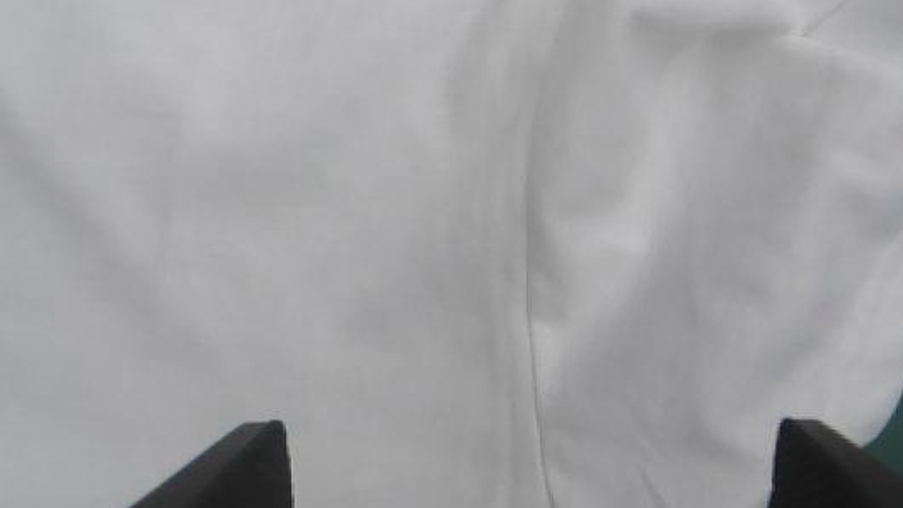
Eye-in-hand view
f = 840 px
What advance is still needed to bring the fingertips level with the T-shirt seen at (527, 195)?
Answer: approximately 10.0 centimeters
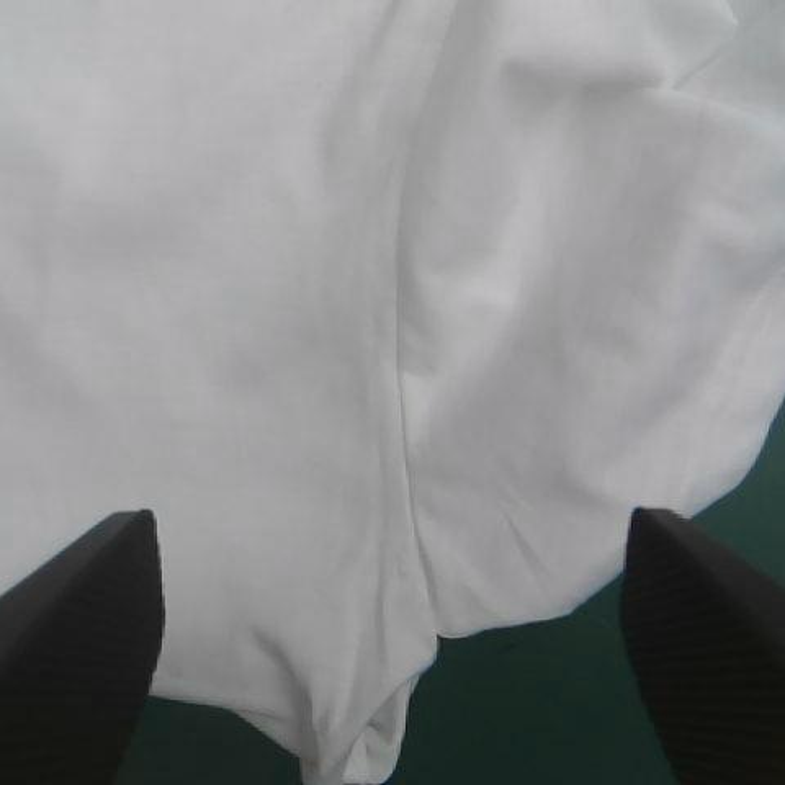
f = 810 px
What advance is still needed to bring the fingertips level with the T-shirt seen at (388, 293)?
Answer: approximately 9.7 centimeters
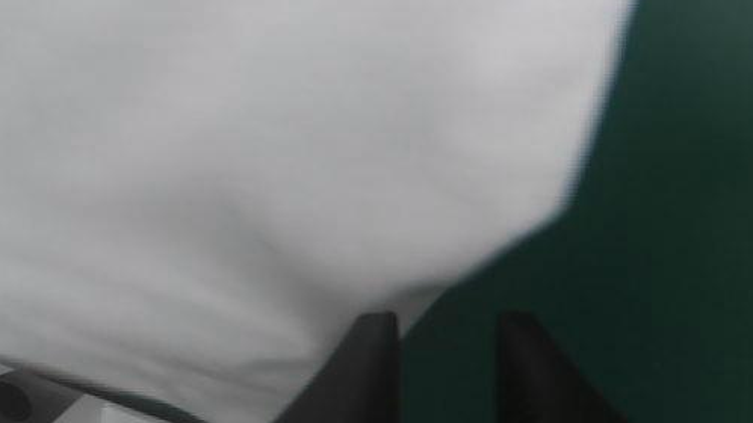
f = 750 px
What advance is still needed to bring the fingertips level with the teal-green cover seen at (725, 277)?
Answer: approximately 2.6 centimeters
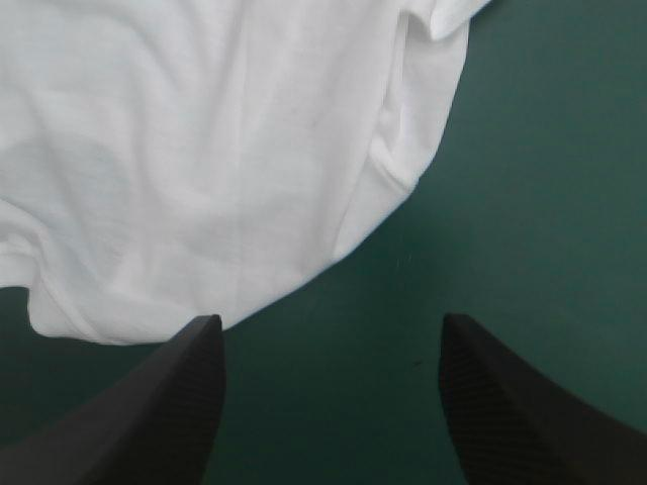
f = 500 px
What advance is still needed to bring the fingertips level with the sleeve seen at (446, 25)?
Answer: approximately 15.4 centimeters
